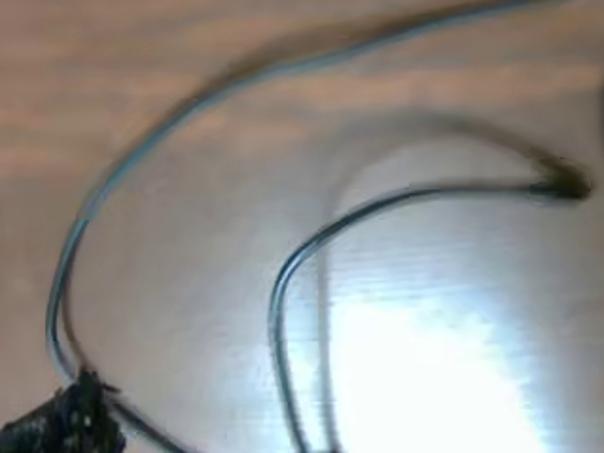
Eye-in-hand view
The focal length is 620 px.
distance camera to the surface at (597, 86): 21.9 cm.
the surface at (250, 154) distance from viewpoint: 26.5 cm.
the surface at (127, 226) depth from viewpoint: 29.0 cm.
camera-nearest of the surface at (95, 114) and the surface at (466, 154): The surface at (466, 154).
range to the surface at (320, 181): 26.0 cm.
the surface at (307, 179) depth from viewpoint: 26.1 cm.
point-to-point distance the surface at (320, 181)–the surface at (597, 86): 11.7 cm.
